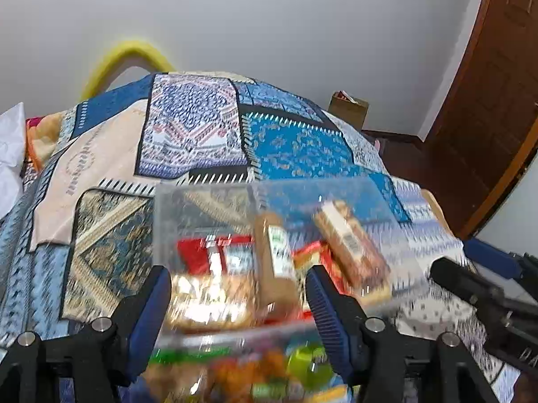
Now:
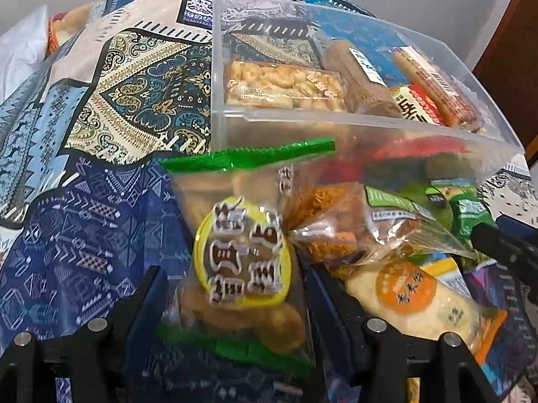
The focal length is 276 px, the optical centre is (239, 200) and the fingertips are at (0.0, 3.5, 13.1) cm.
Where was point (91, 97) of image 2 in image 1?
[73, 260]
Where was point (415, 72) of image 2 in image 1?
[329, 236]
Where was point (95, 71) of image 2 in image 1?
[72, 233]
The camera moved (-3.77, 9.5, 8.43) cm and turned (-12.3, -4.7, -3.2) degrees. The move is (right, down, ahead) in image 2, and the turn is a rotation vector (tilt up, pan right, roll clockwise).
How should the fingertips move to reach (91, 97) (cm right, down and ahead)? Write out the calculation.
Same point in image 1: (73, 260)
Lens distortion: too large to triangulate
Depth ≈ 21.5 cm
Right of the camera ≈ -13.6 cm
Down from the camera ≈ -9.6 cm
From the fingertips = (right, down, depth) - fingertips = (-13.6, -9.6, 21.5) - (0.0, 3.5, 13.1) = (-13.6, -13.1, 8.4) cm
If I closed now, would that point be between the fingertips? no
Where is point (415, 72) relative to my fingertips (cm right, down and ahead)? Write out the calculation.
Same point in image 1: (329, 236)
Lens distortion: too large to triangulate
Depth ≈ 18.3 cm
Right of the camera ≈ 15.2 cm
Down from the camera ≈ -11.1 cm
From the fingertips = (right, down, depth) - fingertips = (15.2, -11.1, 18.3) - (0.0, 3.5, 13.1) = (15.2, -14.6, 5.2) cm
If I closed now, would that point be between the fingertips? no
